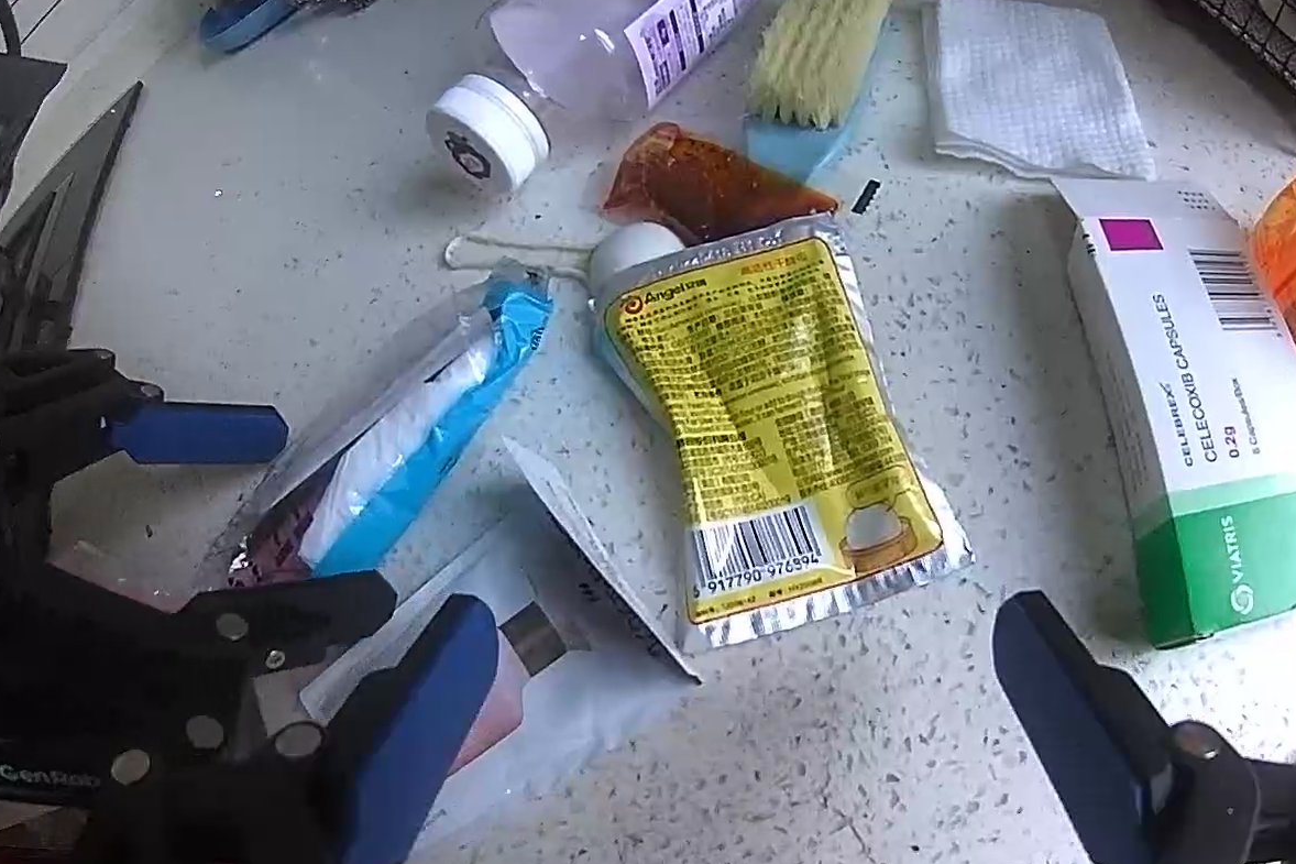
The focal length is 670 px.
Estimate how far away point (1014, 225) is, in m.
0.189
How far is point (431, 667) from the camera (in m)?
0.086
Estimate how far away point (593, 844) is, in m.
0.133
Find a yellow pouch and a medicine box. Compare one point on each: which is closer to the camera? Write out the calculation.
Yellow pouch: pixel (777, 423), depth ~ 16.1 cm
Medicine box: pixel (1217, 423), depth ~ 13.3 cm
Depths: 13.3 < 16.1
Answer: medicine box
